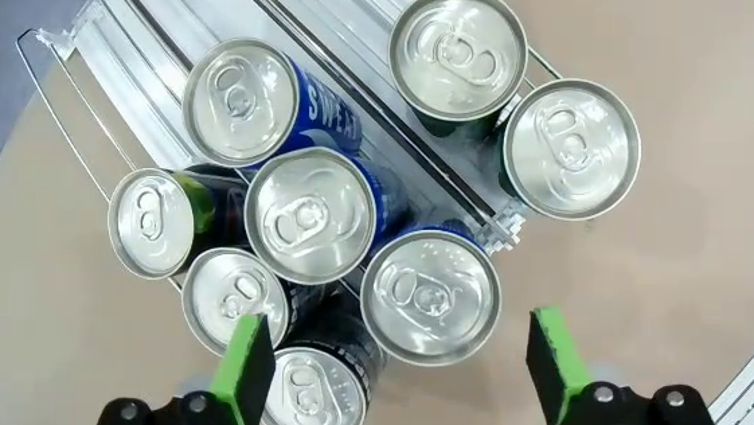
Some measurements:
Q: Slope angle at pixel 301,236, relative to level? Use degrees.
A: 1 degree
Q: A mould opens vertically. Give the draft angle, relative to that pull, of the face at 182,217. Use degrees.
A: 86 degrees
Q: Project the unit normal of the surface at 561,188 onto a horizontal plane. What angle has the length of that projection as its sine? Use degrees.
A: 5 degrees
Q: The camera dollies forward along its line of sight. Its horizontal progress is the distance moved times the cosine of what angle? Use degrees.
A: 80 degrees
